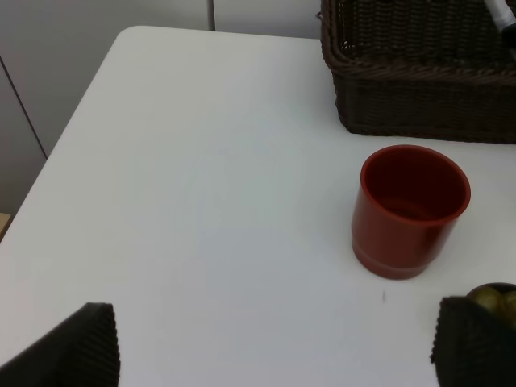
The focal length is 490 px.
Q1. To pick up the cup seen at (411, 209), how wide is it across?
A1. Around 7.4 cm.

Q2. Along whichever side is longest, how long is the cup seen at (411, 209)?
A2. Around 11.0 cm.

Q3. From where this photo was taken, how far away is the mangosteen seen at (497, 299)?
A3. Around 34.4 cm.

